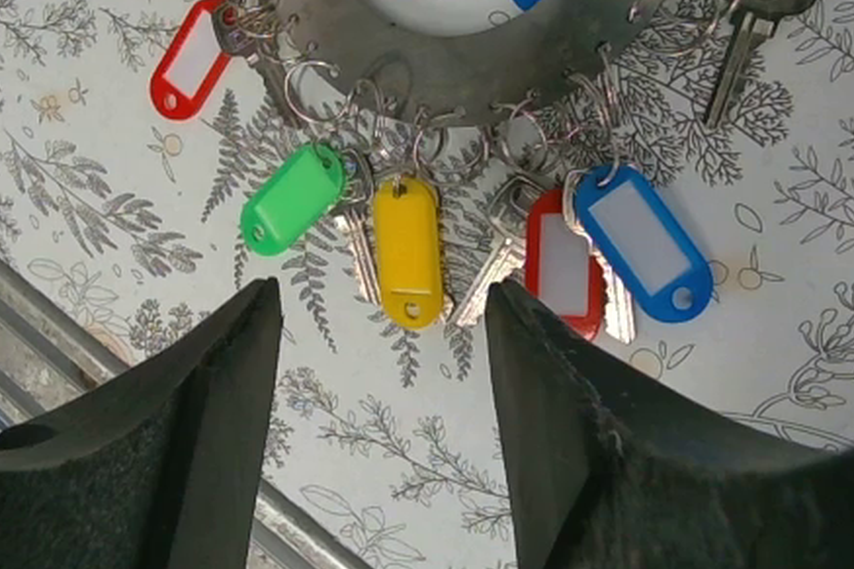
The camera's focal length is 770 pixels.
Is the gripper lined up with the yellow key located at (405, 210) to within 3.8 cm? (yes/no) no
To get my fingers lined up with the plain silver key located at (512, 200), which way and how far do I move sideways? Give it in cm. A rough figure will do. It's 4 cm to the right.
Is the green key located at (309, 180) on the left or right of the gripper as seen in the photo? The green key located at (309, 180)? left.
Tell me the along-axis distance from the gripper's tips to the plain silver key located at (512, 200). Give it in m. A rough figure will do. 0.07 m from the fingertips.
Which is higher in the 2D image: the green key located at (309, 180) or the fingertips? The green key located at (309, 180) is higher in the 2D image.
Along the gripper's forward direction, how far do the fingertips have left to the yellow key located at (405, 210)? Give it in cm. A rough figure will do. 7 cm forward.
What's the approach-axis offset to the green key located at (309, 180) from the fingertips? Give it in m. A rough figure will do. Approximately 0.09 m.
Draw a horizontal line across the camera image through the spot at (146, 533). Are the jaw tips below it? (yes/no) No.
